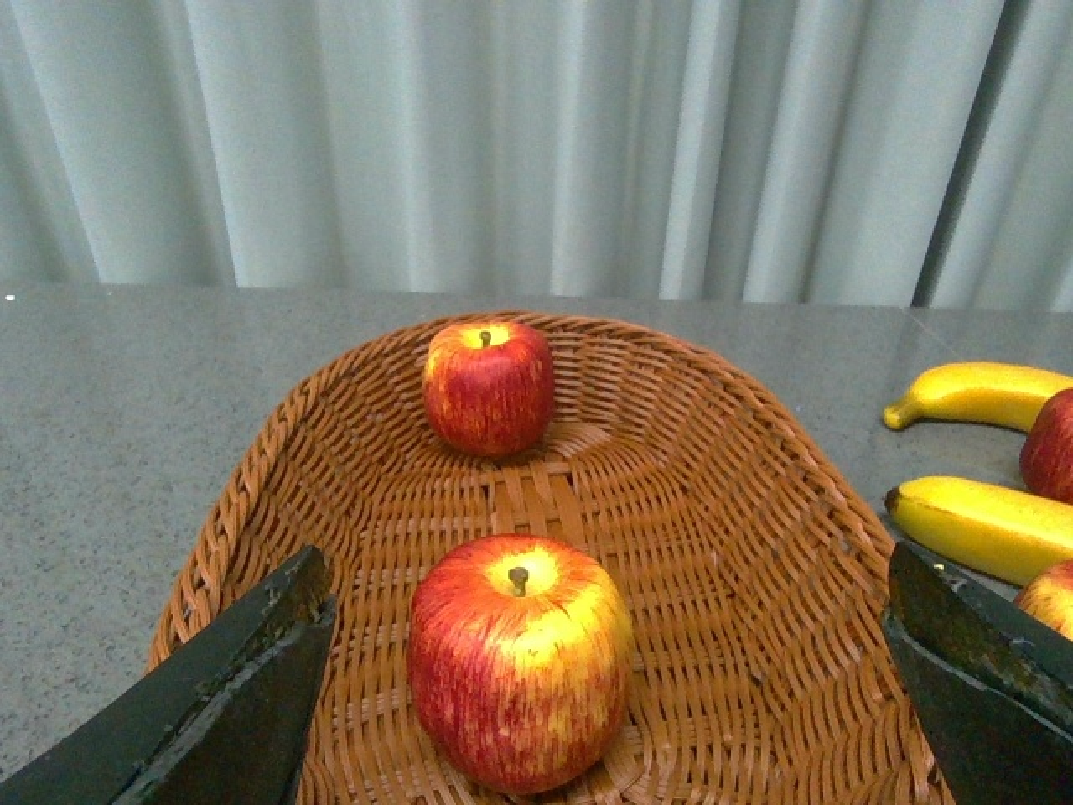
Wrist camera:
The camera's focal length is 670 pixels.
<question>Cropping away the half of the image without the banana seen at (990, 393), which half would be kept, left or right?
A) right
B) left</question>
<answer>A</answer>
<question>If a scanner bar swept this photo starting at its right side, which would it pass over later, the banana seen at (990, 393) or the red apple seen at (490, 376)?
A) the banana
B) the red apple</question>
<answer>B</answer>
